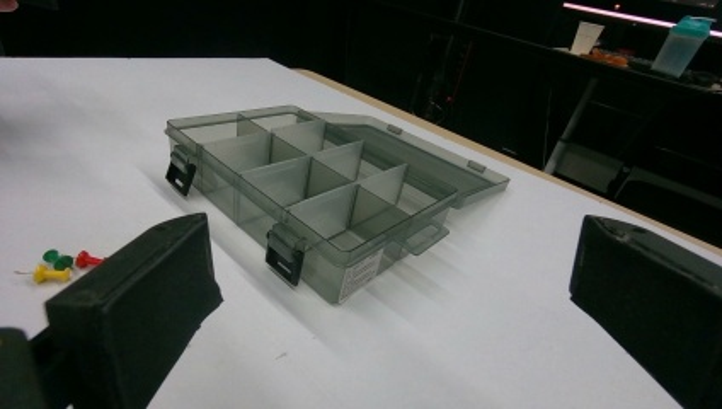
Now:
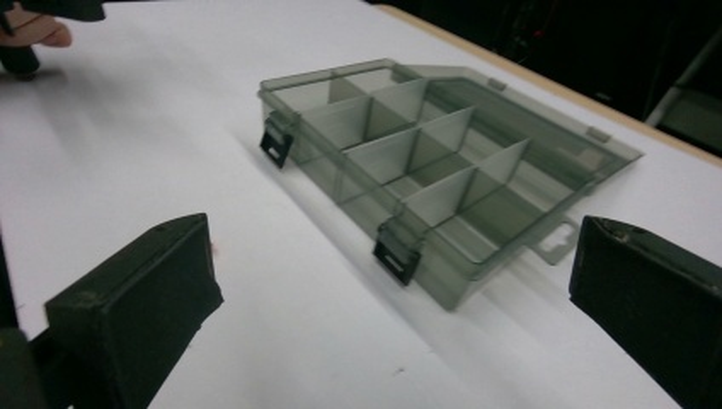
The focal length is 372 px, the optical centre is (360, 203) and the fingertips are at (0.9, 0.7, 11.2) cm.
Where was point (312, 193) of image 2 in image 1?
[215, 216]
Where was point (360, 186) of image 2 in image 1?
[253, 202]
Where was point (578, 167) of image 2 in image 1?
[450, 187]
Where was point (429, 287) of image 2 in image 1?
[316, 285]
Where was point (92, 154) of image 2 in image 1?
out of view
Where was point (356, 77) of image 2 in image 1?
[262, 120]
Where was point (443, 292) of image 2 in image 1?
[327, 287]
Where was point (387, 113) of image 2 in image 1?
[287, 147]
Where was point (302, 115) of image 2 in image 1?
[204, 146]
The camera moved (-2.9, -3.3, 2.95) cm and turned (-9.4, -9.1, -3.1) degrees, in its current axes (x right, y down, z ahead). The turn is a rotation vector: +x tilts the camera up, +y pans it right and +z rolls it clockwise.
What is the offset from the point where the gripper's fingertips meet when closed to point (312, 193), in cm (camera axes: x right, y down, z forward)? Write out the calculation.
In image 1: (215, 216)
Lens distortion: small
Corrected for the turn = (215, 216) rotated by (9.4, 9.1, 3.1) degrees = (280, 149)
Shift in y = 149 − 193 = -44 px
Pixels from centre = 149 − 203 = -54 px
Depth = (focal length × move down − pixels from centre × move ahead) / shift = (372 × (-3.3) − (-54) × 2.95) / (-44) = (-1227.6 − (-159.3)) / (-44) = -1068.3 / (-44) = 24.3 cm
Right of the camera = (x − centre x) × depth / focal length = (312 − 360) × 24.3 / 372 = -3.1 cm
Down from the camera = (y − centre y) × depth / focal length = (193 − 203) × 24.3 / 372 = -0.7 cm
From the fingertips = (right, down, depth) − fingertips = (-3.1, -0.7, 24.3) − (0.9, 0.7, 11.2) = (-4.0, -1.4, 13.1) cm
Would the fingertips close on that exact spot? no
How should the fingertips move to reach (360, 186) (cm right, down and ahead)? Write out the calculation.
In image 1: (253, 202)
Lens distortion: small
Corrected for the turn = (253, 202) rotated by (9.4, 9.1, 3.1) degrees = (316, 137)
Shift in y = 137 − 186 = -49 px
Pixels from centre = 137 − 203 = -66 px
Depth = (focal length × move down − pixels from centre × move ahead) / shift = (372 × (-3.3) − (-66) × 2.95) / (-49) = (-1227.6 − (-194.7)) / (-49) = -1032.9 / (-49) = 21.1 cm
Right of the camera = (x − centre x) × depth / focal length = (360 − 360) × 21.1 / 372 = 0.0 cm
Down from the camera = (y − centre y) × depth / focal length = (186 − 203) × 21.1 / 372 = -1.0 cm
From the fingertips = (right, down, depth) − fingertips = (0.0, -1.0, 21.1) − (0.9, 0.7, 11.2) = (-0.9, -1.7, 9.9) cm
Would the fingertips close on that exact spot? no
